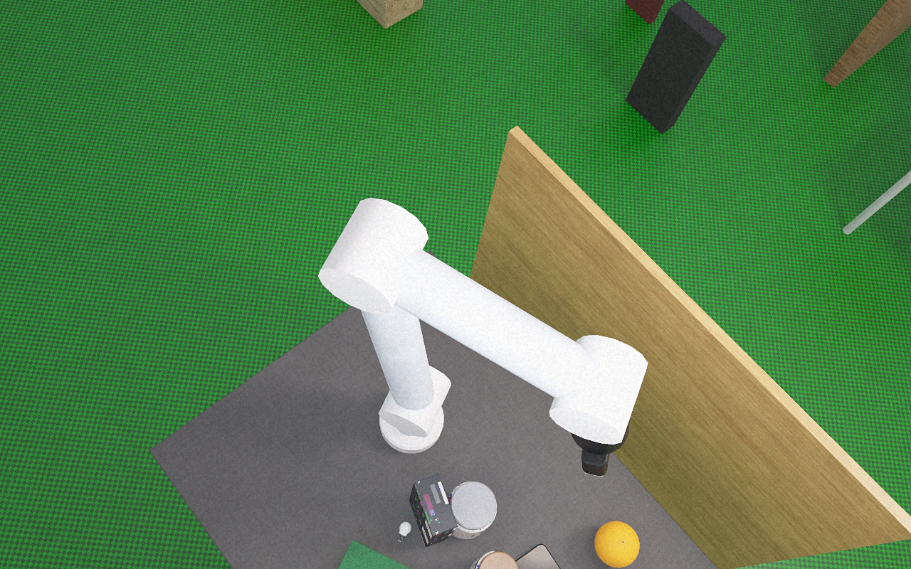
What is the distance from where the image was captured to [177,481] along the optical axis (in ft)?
4.249

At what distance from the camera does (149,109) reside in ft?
8.458

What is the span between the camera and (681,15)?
2355mm

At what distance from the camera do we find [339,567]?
48.55 inches

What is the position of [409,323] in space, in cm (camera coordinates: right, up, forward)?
(-5.6, -4.8, 93.2)

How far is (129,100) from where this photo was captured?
2.586m

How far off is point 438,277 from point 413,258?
0.033 meters

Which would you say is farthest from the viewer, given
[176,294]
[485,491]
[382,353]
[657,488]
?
[176,294]

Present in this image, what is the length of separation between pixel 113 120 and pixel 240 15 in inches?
24.05

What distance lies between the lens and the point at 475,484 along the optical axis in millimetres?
1219

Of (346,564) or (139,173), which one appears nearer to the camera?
(346,564)

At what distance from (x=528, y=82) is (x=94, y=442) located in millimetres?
1852

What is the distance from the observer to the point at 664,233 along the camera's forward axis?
8.433 feet

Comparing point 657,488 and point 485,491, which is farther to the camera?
point 657,488

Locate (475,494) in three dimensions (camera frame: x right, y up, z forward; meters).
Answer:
(0.031, -0.334, 1.212)

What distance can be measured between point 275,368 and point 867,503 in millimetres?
1003

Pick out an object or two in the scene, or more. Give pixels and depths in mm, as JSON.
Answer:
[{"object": "jar", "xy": [472, 508], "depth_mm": 1203}]

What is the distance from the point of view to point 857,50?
8.990 feet
